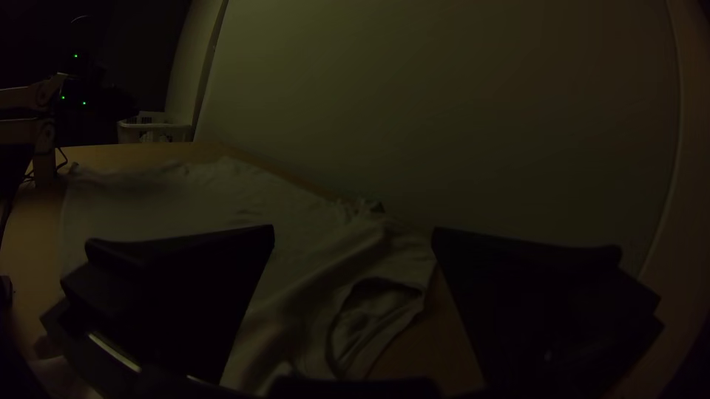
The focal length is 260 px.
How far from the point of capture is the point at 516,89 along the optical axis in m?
0.44

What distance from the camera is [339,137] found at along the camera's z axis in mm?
671

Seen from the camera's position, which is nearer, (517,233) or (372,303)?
(372,303)

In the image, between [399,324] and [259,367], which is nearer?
[259,367]

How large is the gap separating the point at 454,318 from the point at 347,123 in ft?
1.70

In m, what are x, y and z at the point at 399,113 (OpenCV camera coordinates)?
(0.107, -0.130, 0.584)

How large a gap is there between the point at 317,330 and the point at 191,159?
599 mm

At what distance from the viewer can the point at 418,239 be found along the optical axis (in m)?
0.45

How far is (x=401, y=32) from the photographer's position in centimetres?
55.2

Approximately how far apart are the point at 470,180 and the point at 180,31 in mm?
1856

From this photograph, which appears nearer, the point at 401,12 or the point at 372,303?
the point at 372,303

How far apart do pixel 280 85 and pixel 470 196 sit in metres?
0.64

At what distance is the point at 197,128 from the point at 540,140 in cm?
135.1

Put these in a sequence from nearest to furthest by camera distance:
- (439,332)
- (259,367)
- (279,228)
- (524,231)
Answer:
(259,367)
(439,332)
(279,228)
(524,231)

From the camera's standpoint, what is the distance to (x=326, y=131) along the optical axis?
0.69m

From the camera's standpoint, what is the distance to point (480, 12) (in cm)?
45.1

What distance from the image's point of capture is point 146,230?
260 mm

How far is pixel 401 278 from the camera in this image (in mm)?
336

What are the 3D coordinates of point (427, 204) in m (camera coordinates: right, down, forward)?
(0.171, 0.084, 0.573)

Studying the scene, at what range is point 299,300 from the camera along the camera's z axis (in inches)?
9.63

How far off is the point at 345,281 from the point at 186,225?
24.6 cm

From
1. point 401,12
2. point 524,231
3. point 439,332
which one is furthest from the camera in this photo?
point 401,12

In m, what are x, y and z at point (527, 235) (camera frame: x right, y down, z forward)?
(0.389, 0.150, 0.458)
